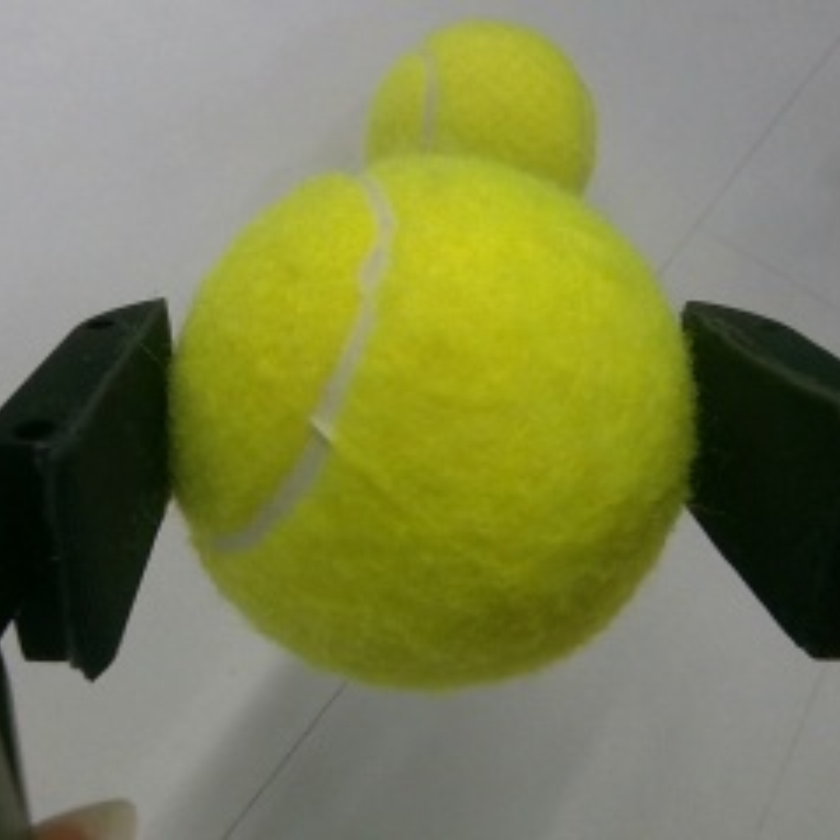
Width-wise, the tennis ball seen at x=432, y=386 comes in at 6.5 cm.
